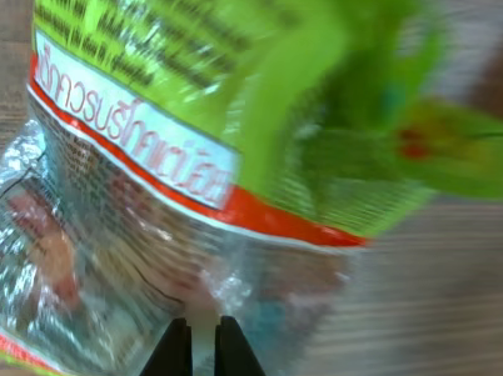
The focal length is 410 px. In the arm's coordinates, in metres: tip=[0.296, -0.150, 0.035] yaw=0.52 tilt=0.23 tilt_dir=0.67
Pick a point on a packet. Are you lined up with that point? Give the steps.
Packet: at (114, 242)
Going straight down, the gripper lands at: (180, 268)
Error right in the picture ~ -0.018 m
Error up in the picture ~ 0.008 m
Picture right, in the arm's axes = (cos(yaw), sin(yaw)) = (cos(0.52), sin(0.52)) = (0.868, 0.497)
Picture up, in the arm's axes = (-sin(yaw), cos(yaw)) = (-0.497, 0.868)
Move = error right * picture right + error up * picture up = -0.018 * (0.868, 0.497) + 0.008 * (-0.497, 0.868) = (-0.020, -0.002) m
Target = tip + move = (0.296, -0.150) + (-0.020, -0.002) = (0.276, -0.152) m
Length of the move = sqrt((-0.020)**2 + (-0.002)**2) = 0.02010 m
Lined up (within 0.02 m)? 0.02010 >= 0.02, so no
